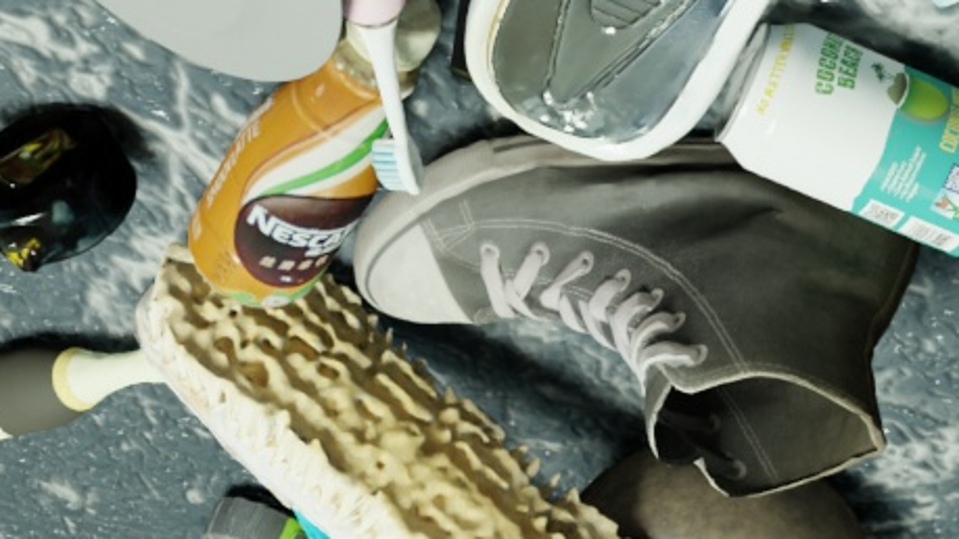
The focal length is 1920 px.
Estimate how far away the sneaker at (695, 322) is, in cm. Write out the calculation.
Edges: (380, 197), (885, 448)
Physical size parallel to the image plane ≈ 21.6 cm
Size in the image = √((885 − 380)² + (448 − 197)²) = 564 px
Distance from the camera = focal length × physical size / size in the image = 1920 × 21.6 / 564 = 73.5 cm
